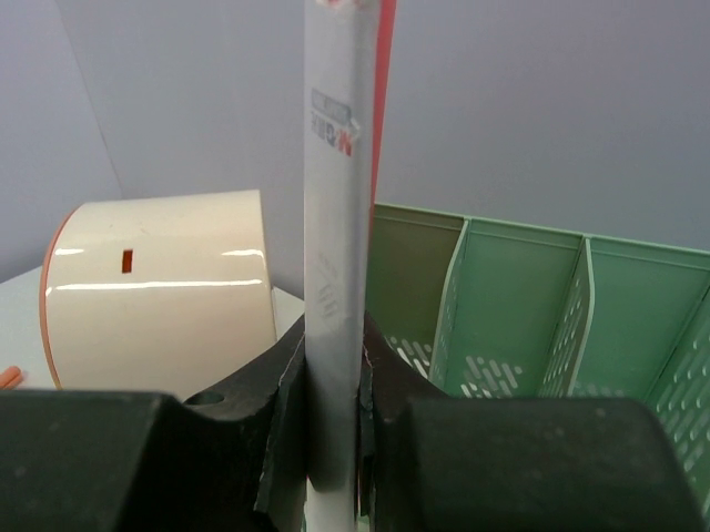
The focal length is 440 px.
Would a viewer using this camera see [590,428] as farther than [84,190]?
No

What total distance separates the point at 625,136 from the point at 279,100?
1.243 feet

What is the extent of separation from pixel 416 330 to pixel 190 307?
0.189m

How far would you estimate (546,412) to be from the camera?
1.30 inches

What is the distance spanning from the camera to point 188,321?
33.6 cm

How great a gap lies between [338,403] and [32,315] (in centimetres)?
75.5

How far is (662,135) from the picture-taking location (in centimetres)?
32.3

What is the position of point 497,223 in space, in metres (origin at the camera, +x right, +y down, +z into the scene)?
(0.099, -0.034, 0.302)

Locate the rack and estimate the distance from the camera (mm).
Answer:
(521, 310), 332 mm

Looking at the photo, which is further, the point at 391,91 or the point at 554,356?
the point at 391,91

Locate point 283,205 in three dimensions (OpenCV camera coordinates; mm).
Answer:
(-103, -96, 625)

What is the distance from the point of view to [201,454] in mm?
45

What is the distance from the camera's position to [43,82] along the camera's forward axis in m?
0.720

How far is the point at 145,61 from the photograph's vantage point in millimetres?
650

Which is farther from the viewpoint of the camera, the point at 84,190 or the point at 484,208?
the point at 84,190

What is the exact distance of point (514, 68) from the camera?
362mm

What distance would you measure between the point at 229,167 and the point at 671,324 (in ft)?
1.899

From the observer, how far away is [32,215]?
0.770m
